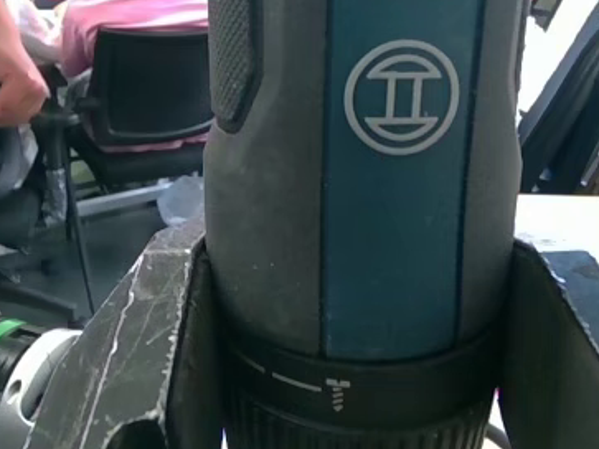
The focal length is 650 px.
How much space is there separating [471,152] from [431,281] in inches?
0.60

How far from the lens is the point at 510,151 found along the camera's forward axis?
7.0 cm

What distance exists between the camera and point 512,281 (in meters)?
0.080

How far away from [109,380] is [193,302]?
0.012 metres

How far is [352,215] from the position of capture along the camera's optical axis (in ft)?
0.224

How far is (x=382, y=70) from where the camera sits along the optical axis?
0.062 metres

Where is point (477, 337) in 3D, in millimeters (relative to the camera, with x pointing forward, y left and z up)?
(79, -21, -13)

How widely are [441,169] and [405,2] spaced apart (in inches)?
0.69

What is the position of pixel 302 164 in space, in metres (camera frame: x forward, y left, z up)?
(0.067, 0.000, 0.006)

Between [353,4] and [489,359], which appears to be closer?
[353,4]

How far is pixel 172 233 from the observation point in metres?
0.083

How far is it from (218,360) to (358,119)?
0.118 ft

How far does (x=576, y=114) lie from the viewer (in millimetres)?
892

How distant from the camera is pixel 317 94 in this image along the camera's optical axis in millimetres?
64

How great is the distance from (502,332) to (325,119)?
3.8 centimetres

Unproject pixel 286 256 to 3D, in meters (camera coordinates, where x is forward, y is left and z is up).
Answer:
(0.071, 0.001, -0.003)

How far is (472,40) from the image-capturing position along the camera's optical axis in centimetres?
6.2

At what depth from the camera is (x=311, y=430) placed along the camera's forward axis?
80mm
